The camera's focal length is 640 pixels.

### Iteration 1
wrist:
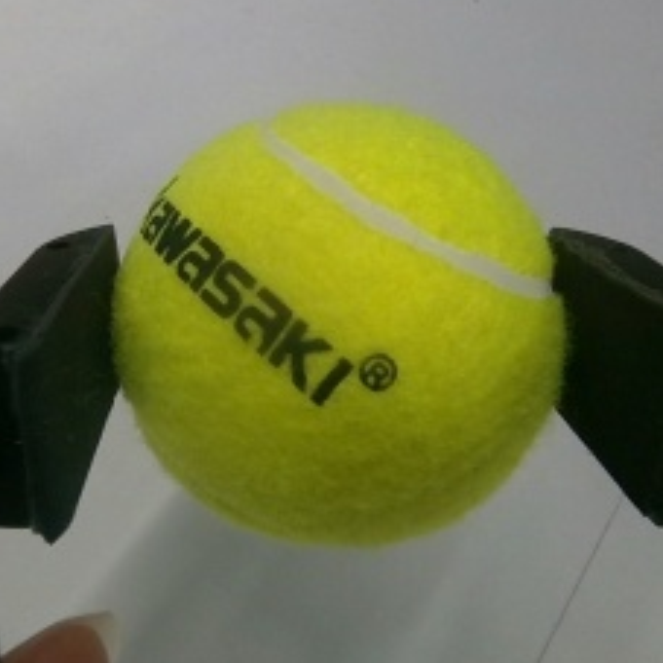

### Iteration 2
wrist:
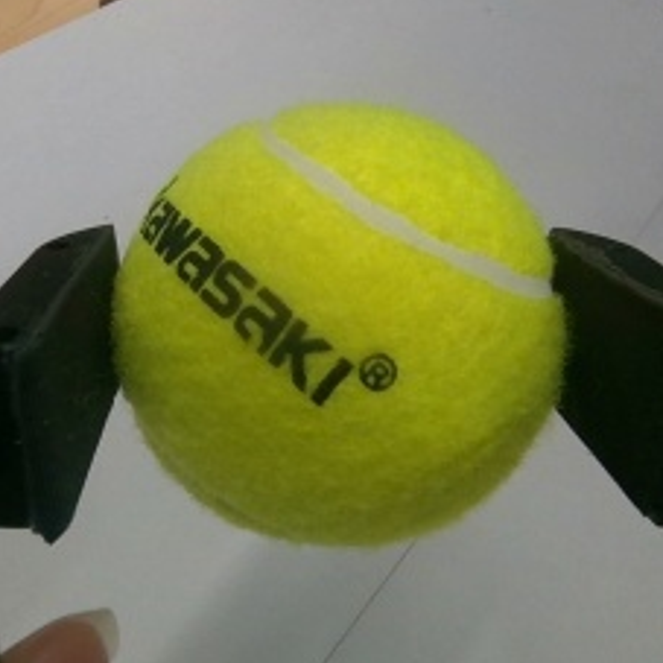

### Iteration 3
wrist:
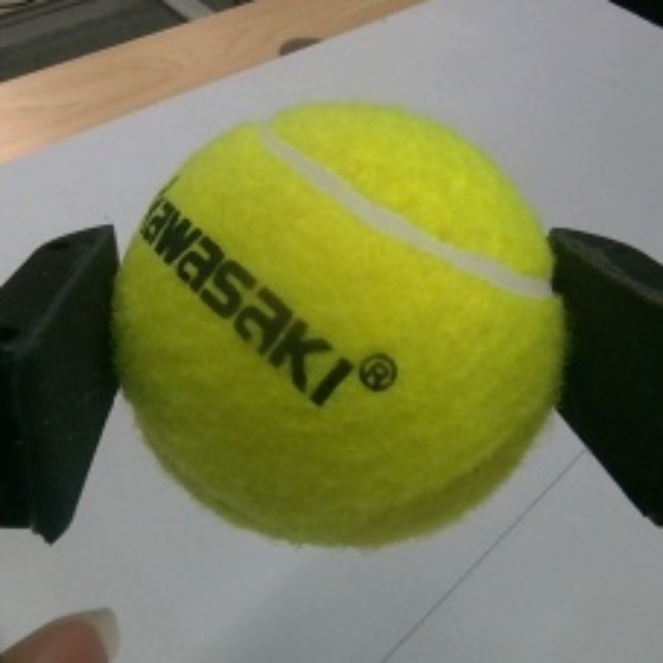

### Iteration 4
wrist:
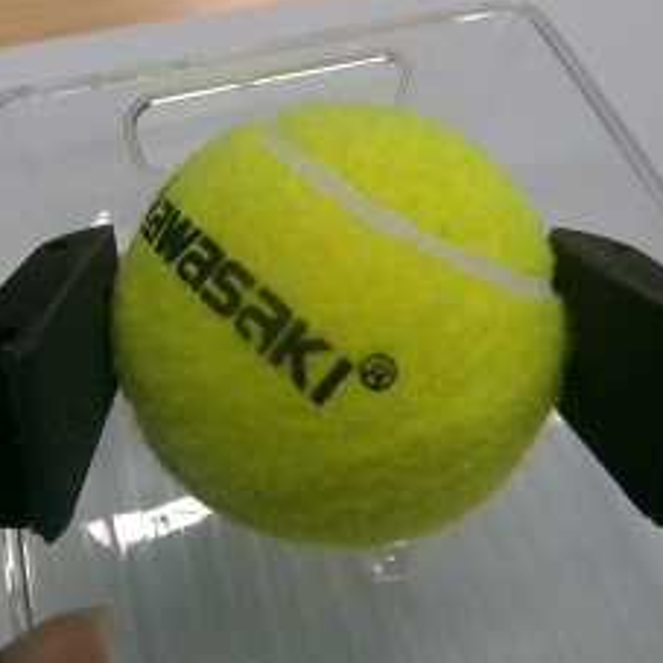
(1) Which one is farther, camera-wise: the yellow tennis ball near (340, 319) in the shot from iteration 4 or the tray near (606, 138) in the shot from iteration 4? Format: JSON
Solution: {"result": "tray"}
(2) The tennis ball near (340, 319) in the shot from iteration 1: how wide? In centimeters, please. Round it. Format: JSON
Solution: {"result_cm": 7}
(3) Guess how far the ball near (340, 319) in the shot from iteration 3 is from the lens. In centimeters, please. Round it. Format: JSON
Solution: {"result_cm": 8}
